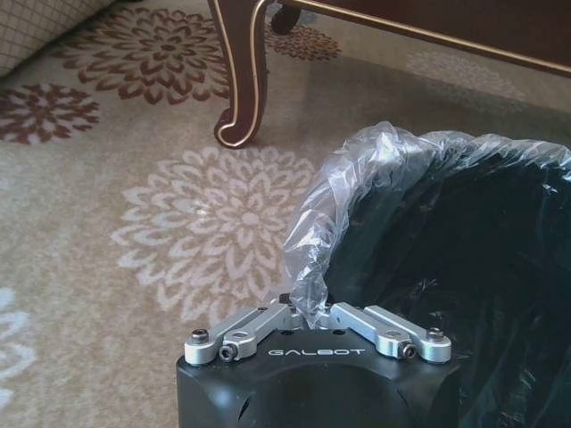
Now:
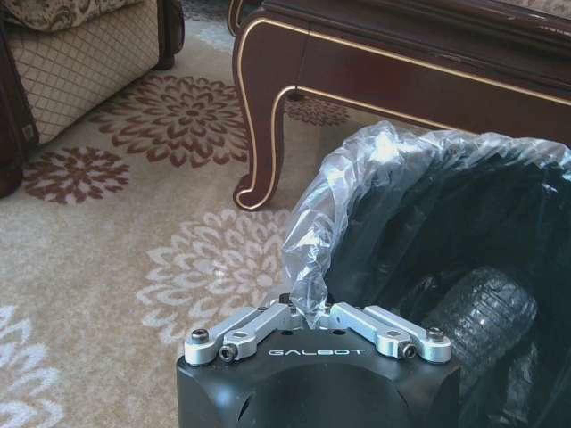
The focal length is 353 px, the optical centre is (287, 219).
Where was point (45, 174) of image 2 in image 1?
[3, 113]
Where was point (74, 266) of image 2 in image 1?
[41, 208]
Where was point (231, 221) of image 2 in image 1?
[213, 159]
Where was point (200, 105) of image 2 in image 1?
[176, 39]
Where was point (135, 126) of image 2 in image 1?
[104, 61]
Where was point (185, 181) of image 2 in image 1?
[161, 119]
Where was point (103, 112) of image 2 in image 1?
[67, 47]
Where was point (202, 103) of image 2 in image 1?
[179, 37]
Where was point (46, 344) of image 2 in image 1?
[13, 288]
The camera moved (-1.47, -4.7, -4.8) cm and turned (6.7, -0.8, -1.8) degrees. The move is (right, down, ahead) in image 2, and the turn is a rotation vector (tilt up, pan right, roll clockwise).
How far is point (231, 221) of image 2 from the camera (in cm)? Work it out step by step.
Same point in image 1: (213, 159)
Lens distortion: small
Without the rotation = (213, 159) rotated by (-6.7, 0.8, 1.8) degrees = (220, 199)
Shift in y = 199 − 221 = -22 px
Pixels from centre = 199 − 219 = -20 px
Depth = (focal length × move down − pixels from centre × move ahead) ÷ shift = (353 × (-4.7) − (-20) × (-4.8)) ÷ (-22) = (-1659.1 − 96) ÷ (-22) = -1755.1 ÷ (-22) = 79.8 cm
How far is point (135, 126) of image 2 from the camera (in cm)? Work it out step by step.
Same point in image 1: (104, 61)
Lens distortion: small
Without the rotation = (104, 61) rotated by (-6.7, 0.8, 1.8) degrees = (122, 104)
Shift in y = 104 − 126 = -22 px
Pixels from centre = 104 − 219 = -115 px
Depth = (focal length × move down − pixels from centre × move ahead) ÷ shift = (353 × (-4.7) − (-115) × (-4.8)) ÷ (-22) = (-1659.1 − 552) ÷ (-22) = -2211.1 ÷ (-22) = 100.5 cm
